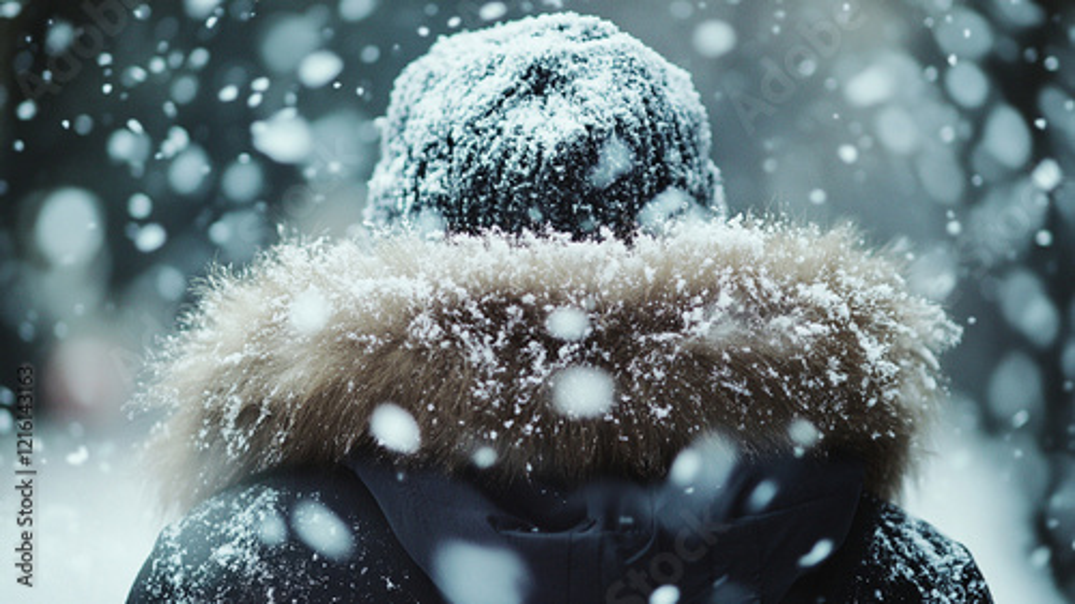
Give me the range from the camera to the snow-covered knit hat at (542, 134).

59.4 cm

